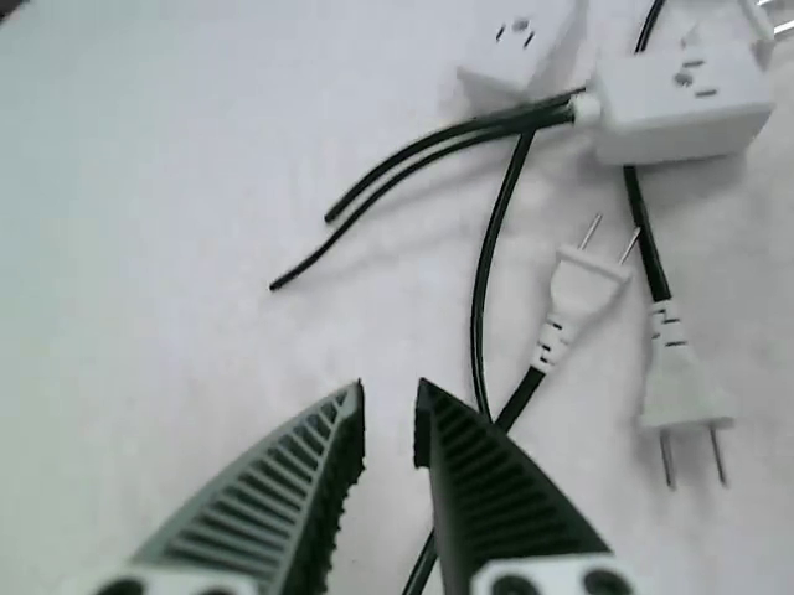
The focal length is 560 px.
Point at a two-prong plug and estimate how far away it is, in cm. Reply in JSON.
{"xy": [599, 285], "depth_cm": 18.4}
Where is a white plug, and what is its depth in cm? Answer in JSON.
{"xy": [682, 402], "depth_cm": 16.4}
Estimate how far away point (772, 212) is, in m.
0.176
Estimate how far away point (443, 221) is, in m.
0.222
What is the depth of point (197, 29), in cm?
32.4
